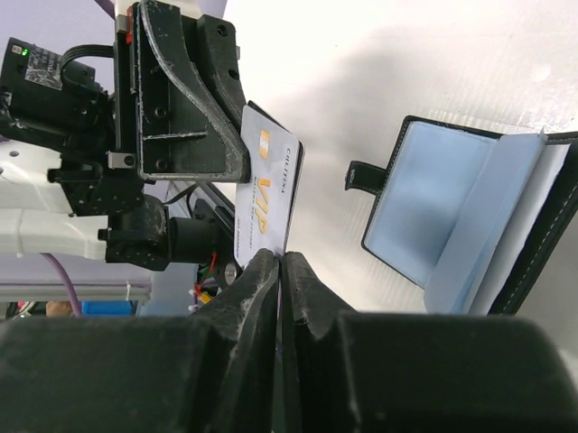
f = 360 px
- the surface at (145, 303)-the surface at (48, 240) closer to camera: The surface at (48, 240).
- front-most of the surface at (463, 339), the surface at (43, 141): The surface at (463, 339).
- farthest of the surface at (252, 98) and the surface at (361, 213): The surface at (252, 98).
